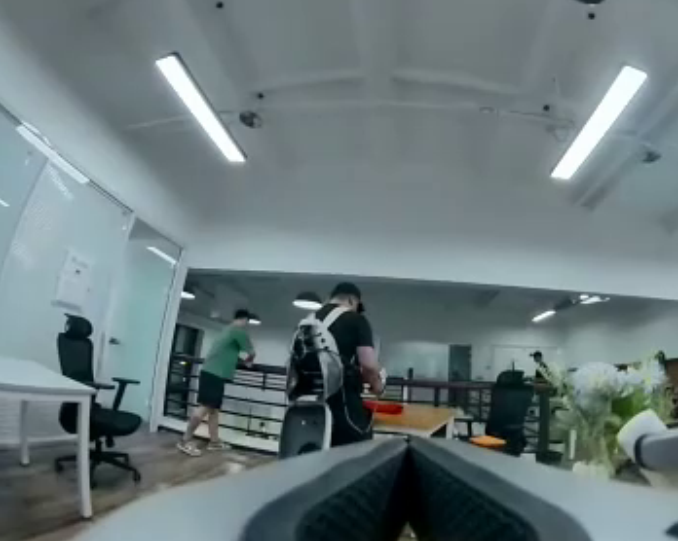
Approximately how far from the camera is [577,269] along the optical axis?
280.3 centimetres

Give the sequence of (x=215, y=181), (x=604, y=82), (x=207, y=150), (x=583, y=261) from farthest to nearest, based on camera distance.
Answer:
1. (x=215, y=181)
2. (x=207, y=150)
3. (x=583, y=261)
4. (x=604, y=82)

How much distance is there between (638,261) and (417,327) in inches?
133.52

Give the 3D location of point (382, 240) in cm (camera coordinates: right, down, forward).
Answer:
(50.0, -35.6, 338.6)

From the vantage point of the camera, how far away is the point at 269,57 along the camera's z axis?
2.514 m

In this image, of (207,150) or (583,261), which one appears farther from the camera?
(207,150)

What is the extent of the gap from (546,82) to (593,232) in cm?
206.5

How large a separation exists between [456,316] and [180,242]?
4085 millimetres

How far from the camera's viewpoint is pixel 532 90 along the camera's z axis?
2.176 m

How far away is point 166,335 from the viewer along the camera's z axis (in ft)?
11.041

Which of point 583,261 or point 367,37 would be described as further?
point 583,261

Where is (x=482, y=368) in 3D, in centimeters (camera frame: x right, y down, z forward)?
(219.2, 153.2, 402.4)

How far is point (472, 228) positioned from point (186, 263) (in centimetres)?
359.2

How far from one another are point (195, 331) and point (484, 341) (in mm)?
5194

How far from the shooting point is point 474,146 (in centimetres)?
304.7

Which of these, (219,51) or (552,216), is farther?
(552,216)

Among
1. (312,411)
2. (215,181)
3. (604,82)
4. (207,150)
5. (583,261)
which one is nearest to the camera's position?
(312,411)

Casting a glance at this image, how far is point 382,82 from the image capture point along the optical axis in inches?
101.83

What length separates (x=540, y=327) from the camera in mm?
4033

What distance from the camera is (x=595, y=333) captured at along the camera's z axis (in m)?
3.757

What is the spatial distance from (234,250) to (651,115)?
4.885m

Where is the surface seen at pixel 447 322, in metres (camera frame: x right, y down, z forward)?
(1.710, 0.820, 4.405)

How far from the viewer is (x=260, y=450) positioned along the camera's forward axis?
9.486 feet
